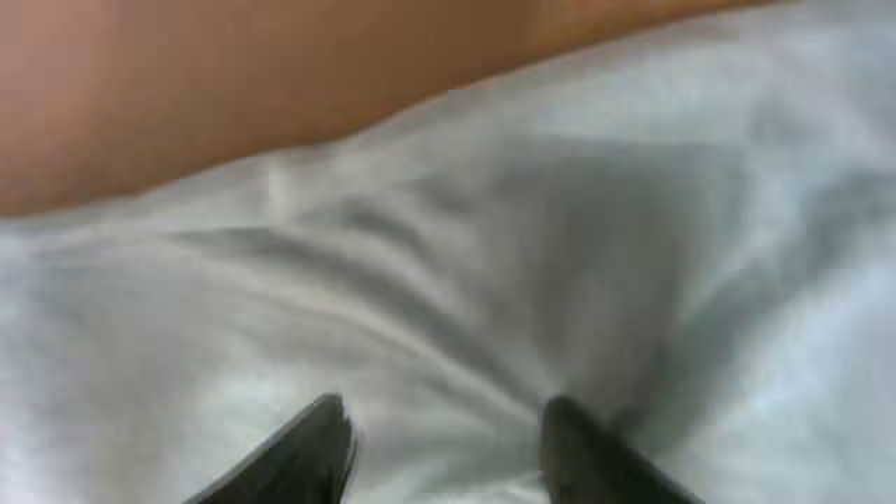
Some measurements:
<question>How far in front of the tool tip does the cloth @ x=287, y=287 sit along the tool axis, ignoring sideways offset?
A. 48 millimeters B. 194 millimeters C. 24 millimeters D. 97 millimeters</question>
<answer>A</answer>
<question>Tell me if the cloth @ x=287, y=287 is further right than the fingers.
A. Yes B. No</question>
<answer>B</answer>
